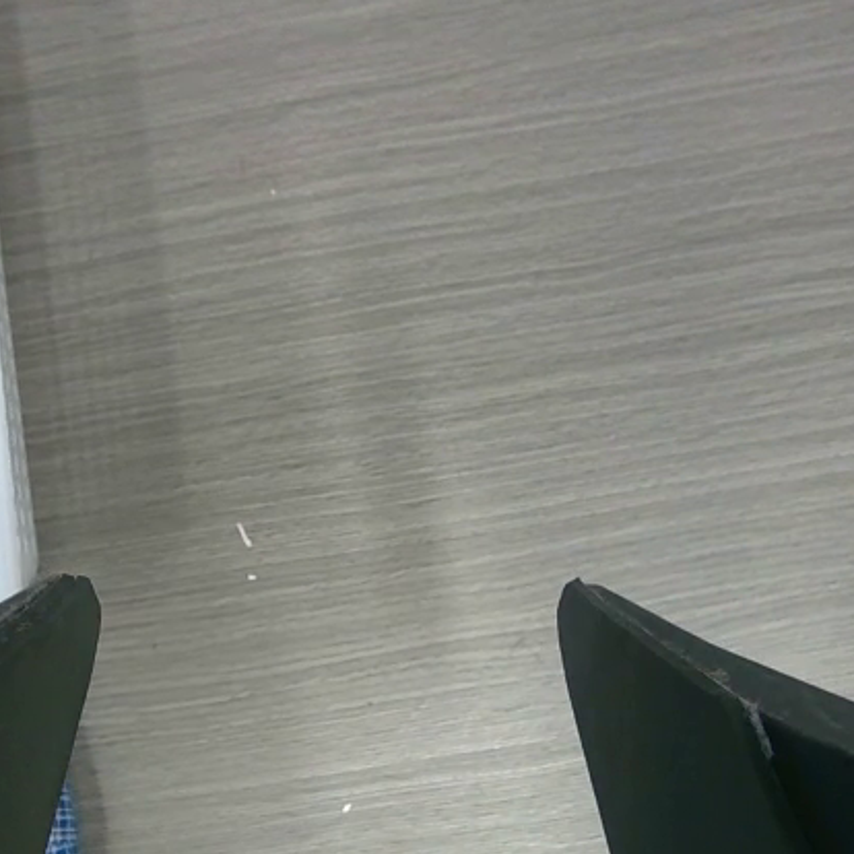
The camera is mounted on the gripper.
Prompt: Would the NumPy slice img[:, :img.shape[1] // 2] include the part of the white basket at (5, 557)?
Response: yes

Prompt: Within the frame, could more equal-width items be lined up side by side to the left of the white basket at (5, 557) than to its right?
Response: no

